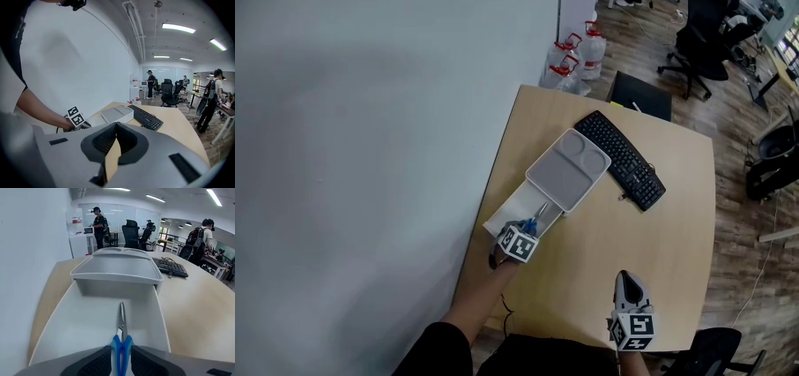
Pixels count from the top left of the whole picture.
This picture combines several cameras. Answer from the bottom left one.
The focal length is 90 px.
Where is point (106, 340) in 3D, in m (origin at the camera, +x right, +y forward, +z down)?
(-0.018, 0.119, 0.091)

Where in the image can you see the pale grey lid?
[116,274]

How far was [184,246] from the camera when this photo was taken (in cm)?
158.8

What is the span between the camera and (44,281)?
312 millimetres

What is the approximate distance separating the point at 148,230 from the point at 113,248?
2280mm

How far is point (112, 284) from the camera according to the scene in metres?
0.187

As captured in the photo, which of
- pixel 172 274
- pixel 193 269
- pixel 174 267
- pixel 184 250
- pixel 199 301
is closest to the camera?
pixel 199 301

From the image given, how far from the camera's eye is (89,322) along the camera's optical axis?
0.153m

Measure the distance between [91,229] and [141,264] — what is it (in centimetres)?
281.3

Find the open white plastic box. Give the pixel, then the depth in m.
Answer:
(81,323), 0.152 m

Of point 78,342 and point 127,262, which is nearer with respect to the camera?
point 78,342

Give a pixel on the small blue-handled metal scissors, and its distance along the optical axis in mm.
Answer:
(121, 330), 123 mm

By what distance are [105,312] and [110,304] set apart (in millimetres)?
25

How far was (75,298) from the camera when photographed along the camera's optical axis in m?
0.171

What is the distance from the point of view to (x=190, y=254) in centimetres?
144.1

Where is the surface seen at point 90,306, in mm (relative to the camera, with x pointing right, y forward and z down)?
(-60, 184, 53)

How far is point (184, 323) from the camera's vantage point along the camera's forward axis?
0.518 feet

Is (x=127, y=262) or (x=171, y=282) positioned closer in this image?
(x=127, y=262)

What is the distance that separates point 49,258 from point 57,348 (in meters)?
0.478

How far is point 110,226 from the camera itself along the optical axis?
449.5 centimetres
